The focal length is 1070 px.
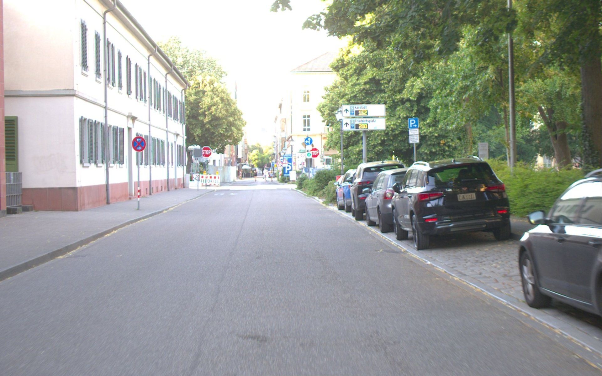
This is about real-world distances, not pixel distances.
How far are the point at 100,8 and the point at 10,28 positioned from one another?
27.6 feet

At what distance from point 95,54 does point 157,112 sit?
66.0ft

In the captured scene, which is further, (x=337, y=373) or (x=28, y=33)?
(x=28, y=33)

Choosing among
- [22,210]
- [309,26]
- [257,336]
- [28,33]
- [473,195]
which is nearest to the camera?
[257,336]

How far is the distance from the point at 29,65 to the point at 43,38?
1041 millimetres

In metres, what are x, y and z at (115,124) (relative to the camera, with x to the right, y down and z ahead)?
(-7.39, -2.40, 43.32)

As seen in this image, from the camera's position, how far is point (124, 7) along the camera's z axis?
143 ft

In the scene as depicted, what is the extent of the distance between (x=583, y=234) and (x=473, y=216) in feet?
31.8

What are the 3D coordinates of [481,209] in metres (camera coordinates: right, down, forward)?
(3.32, 0.47, 19.61)

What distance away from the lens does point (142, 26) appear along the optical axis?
5104 centimetres

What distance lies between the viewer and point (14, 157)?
3217 cm

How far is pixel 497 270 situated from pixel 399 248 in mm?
5293

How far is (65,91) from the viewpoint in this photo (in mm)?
36523

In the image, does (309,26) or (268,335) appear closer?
(268,335)

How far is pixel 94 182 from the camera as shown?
125 ft

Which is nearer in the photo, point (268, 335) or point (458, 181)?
point (268, 335)

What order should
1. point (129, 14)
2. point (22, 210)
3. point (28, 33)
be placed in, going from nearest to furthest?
1. point (22, 210)
2. point (28, 33)
3. point (129, 14)

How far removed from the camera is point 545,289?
11169 millimetres

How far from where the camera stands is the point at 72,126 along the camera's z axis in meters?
36.6

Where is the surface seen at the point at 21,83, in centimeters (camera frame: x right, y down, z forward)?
(-944, -339, 3651)

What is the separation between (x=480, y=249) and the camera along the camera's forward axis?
19269mm

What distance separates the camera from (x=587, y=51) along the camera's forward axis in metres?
21.9

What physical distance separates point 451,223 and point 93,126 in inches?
828
